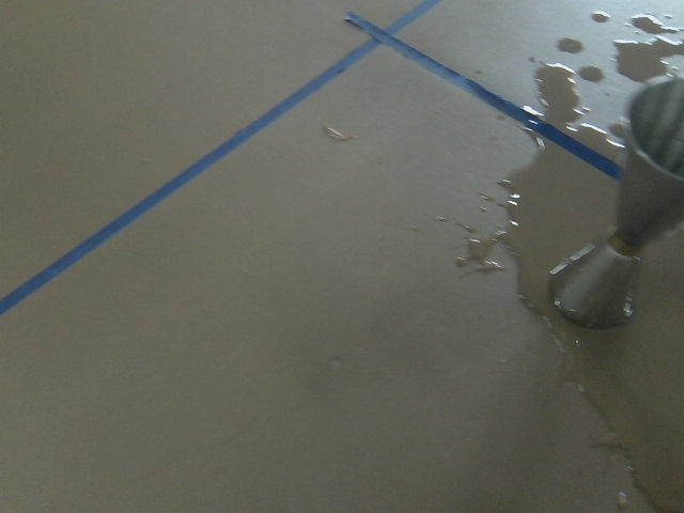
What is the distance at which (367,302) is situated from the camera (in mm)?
270

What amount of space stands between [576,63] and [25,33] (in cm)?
44.7

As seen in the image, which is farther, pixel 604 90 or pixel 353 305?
pixel 604 90

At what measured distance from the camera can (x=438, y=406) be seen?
0.785 feet

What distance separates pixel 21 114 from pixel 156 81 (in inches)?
4.12

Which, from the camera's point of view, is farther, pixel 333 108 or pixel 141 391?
pixel 333 108

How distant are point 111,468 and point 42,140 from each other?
0.24m

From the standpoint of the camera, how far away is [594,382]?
0.24 metres

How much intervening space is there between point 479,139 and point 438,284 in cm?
10.7

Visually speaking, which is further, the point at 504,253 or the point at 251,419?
the point at 504,253

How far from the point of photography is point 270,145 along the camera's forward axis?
333 mm

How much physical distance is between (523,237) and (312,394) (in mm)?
144

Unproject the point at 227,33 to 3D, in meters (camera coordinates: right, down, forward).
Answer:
(-0.092, -0.180, 0.397)

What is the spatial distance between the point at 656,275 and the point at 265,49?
0.31m

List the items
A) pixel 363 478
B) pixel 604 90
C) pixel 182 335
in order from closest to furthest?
pixel 363 478
pixel 182 335
pixel 604 90

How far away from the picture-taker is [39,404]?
0.26m

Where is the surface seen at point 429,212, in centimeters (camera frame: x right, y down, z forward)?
(5.1, -2.8, 29.4)

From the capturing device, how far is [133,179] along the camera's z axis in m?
0.33

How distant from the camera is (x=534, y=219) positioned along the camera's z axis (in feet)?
0.93

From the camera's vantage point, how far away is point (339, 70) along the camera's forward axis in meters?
0.36

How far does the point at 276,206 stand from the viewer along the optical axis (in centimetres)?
30.7

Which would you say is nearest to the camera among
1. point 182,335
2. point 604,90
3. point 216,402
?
point 216,402

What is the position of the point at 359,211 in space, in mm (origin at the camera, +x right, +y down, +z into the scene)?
(10, -29, 300)
